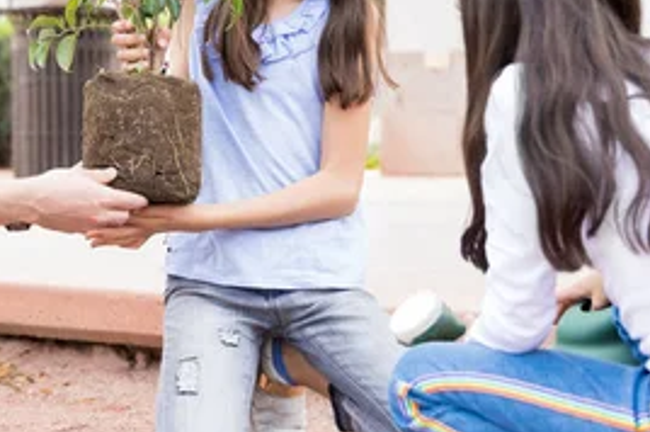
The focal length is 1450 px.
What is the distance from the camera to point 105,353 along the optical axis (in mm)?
3740

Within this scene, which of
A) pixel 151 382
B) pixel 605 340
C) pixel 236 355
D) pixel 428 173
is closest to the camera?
pixel 605 340

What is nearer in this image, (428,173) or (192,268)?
(192,268)

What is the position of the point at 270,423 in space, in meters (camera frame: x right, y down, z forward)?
(-0.11, 0.42, 2.98)

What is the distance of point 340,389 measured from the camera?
276cm

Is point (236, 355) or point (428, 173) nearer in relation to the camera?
point (236, 355)

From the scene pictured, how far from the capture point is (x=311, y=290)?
2.75 m

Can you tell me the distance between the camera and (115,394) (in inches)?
139

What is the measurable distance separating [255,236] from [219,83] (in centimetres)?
31

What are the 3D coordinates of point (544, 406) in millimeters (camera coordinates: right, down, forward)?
(282, 246, 1923)

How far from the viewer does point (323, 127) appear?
9.05ft

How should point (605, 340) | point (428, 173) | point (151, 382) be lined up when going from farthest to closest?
point (428, 173) > point (151, 382) > point (605, 340)

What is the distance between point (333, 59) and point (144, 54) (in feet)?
1.19

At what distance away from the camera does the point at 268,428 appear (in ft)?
9.79

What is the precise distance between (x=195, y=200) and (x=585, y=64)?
3.30 ft

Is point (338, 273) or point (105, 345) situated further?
point (105, 345)

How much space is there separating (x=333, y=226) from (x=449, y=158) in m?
6.01

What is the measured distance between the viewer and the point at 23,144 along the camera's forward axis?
31.4 ft

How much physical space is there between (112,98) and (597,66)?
0.92 m

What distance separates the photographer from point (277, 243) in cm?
275

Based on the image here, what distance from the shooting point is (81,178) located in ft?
7.80

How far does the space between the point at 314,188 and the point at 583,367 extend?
2.85 feet

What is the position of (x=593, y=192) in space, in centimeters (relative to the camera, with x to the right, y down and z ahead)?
(32, -3, 180)
